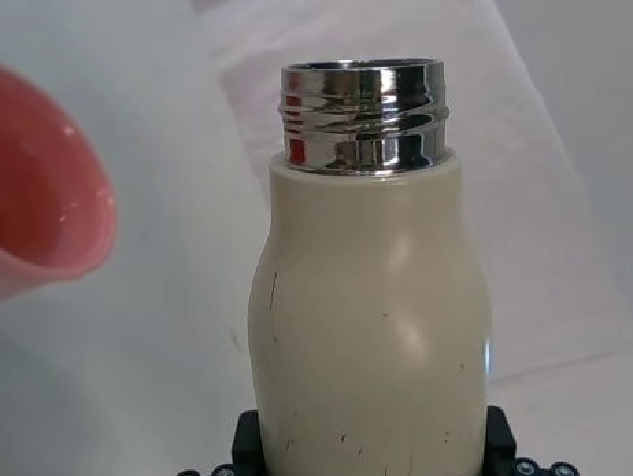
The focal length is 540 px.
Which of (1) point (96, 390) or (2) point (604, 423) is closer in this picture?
(1) point (96, 390)

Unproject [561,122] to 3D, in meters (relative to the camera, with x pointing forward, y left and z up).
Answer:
(0.777, -0.362, 0.170)

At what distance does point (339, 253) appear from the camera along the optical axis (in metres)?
0.124

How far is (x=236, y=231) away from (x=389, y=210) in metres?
0.373

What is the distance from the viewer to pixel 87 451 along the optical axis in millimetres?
237

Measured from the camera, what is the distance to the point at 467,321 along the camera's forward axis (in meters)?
0.135

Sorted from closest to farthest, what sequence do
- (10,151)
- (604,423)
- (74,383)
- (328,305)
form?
(328,305)
(10,151)
(74,383)
(604,423)

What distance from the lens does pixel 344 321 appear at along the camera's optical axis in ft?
0.415

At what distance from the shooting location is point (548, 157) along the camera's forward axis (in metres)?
0.546

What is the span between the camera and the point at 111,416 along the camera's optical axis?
25.9cm

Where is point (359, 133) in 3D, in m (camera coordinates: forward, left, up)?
(0.118, -0.010, 0.023)

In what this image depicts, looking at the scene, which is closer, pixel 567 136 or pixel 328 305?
pixel 328 305

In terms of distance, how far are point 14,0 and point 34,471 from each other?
0.269 meters

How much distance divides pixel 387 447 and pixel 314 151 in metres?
0.076

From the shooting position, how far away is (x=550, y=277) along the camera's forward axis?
0.531 meters

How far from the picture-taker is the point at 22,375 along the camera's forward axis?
0.226 meters

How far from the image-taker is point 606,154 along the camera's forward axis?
74.8 centimetres

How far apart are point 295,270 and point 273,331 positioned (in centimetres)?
1.8

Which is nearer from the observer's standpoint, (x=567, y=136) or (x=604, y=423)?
(x=604, y=423)

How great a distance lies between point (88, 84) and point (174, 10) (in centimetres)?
25.2

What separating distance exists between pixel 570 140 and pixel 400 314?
753mm

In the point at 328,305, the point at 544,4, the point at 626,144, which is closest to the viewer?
the point at 328,305

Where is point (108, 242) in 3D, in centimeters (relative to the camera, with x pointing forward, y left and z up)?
(17.5, 6.5, -0.1)
